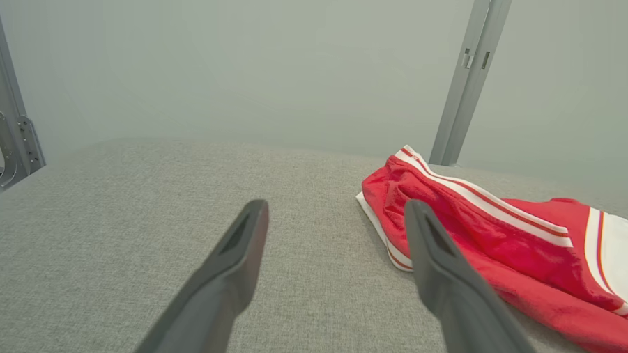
In terms of distance from the camera, does point x=213, y=160 exceed point x=576, y=99? Answer yes or no. Answer: no
Point x=88, y=79 from point x=590, y=152, distance in millimeters? Leave out the unit. Answer: 1035
Distance of point x=280, y=11 from the lens in millimeters? Leave out the unit. Answer: 606
How far is point x=281, y=159 to point x=280, y=11 in millimeters? Leave out the unit. Answer: 316
Find the distance between point x=88, y=79 and the camera. (in millimeters) Leave out the unit. Answer: 696
I'd like the distance from the camera to point x=281, y=159. (in millimeters) Leave out the unit. Answer: 433
